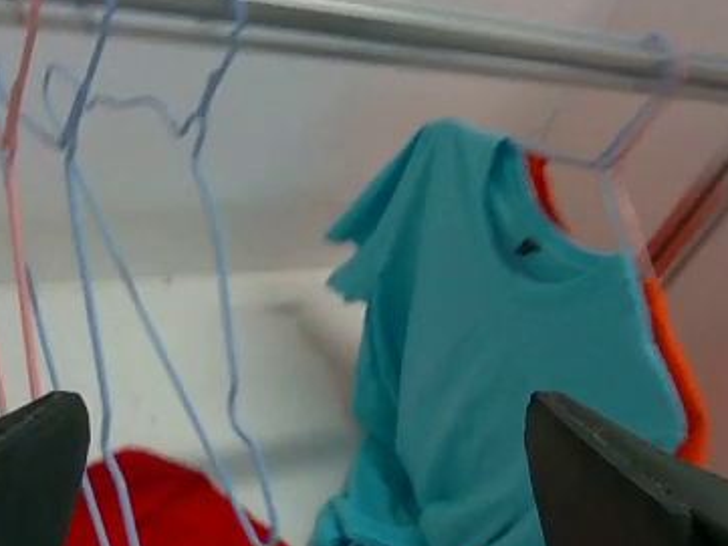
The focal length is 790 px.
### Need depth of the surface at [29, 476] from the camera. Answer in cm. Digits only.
11.9

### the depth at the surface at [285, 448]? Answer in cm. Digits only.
83.5

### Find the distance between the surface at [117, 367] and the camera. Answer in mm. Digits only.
830

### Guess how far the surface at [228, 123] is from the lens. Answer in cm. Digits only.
86.0

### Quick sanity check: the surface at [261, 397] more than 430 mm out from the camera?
yes

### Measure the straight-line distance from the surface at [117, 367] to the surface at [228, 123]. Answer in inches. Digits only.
11.4

